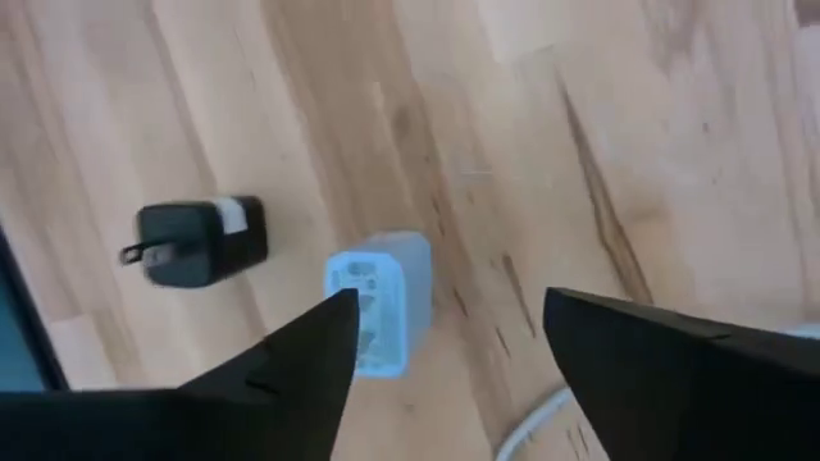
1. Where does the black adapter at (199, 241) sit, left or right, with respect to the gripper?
Looks like left.
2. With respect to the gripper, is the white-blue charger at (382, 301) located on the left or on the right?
The answer is left.
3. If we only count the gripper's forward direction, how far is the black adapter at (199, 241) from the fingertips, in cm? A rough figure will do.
The black adapter at (199, 241): 4 cm.
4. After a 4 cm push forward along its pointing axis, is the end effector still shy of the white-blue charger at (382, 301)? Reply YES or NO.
NO.
